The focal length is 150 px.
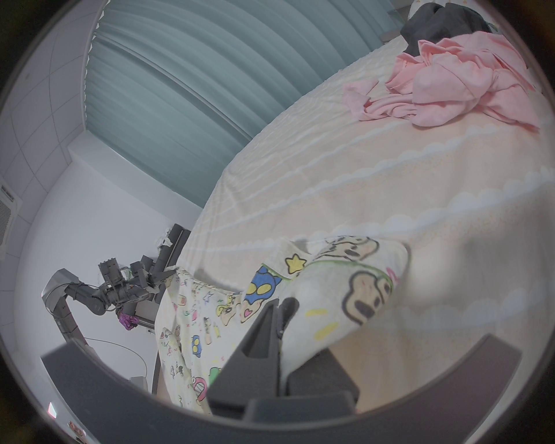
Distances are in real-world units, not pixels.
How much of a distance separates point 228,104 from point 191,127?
0.477 m

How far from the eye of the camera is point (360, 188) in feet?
0.502

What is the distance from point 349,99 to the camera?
0.238 metres

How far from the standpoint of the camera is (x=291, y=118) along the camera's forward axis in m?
0.572

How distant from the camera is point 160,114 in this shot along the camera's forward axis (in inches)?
42.10

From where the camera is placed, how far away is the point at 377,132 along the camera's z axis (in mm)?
170

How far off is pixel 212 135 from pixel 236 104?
0.406 meters

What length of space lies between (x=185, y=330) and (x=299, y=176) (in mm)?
414

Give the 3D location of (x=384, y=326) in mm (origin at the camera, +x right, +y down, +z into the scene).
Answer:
(75, 72, 77)

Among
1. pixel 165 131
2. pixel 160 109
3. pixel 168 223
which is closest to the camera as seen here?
pixel 160 109

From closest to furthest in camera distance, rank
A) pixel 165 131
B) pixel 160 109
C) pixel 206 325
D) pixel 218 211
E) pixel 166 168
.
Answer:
pixel 206 325, pixel 218 211, pixel 160 109, pixel 165 131, pixel 166 168

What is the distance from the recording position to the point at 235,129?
3.965ft

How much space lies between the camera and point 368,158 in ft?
0.536

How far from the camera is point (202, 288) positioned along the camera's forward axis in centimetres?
25.8

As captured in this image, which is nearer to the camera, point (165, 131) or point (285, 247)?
point (285, 247)

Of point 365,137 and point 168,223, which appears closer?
point 365,137

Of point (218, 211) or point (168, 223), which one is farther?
point (168, 223)

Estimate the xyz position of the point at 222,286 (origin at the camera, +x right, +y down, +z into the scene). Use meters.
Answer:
(-0.107, 0.124, 0.268)

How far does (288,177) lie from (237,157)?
0.969 meters

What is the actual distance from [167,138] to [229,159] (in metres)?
0.792

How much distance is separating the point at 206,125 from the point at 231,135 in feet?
0.889

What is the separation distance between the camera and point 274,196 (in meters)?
0.298

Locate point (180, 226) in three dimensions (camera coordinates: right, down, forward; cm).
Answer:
(-151.2, 6.8, 209.7)
